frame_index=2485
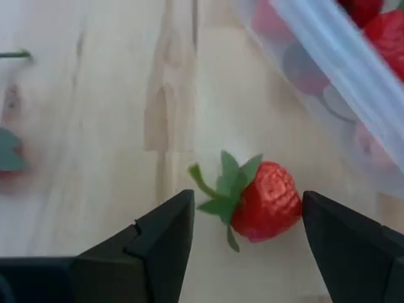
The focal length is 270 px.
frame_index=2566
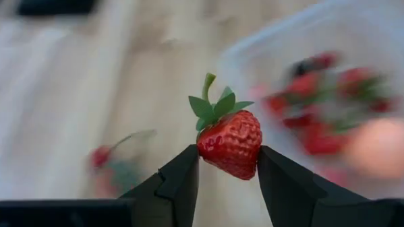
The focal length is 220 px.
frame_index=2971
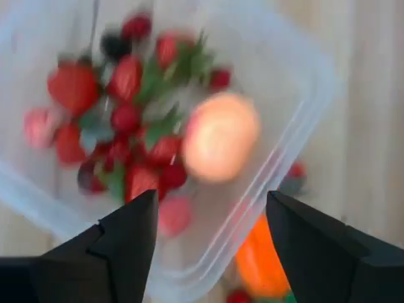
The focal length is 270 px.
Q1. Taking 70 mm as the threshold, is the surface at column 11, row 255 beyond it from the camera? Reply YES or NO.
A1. YES.

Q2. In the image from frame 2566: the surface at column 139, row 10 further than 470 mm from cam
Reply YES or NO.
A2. NO.

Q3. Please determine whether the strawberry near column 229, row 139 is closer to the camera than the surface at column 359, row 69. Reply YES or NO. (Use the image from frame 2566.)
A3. YES.

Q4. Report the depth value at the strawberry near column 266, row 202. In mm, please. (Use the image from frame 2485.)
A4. 96

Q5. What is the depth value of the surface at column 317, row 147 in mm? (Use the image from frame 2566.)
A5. 190

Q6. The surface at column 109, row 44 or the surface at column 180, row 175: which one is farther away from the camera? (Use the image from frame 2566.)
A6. surface at column 109, row 44

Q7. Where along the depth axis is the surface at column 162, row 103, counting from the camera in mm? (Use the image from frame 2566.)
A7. 232

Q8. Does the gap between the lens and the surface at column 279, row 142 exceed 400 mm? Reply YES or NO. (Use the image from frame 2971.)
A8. NO.

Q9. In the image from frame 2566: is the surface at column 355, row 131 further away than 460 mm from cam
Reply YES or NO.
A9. NO.

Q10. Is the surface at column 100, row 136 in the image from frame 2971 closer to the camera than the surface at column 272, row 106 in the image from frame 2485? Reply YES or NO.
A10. NO.

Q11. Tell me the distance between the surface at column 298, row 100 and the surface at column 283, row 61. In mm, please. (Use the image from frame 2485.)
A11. 19

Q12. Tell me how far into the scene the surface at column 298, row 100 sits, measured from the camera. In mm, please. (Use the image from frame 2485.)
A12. 120

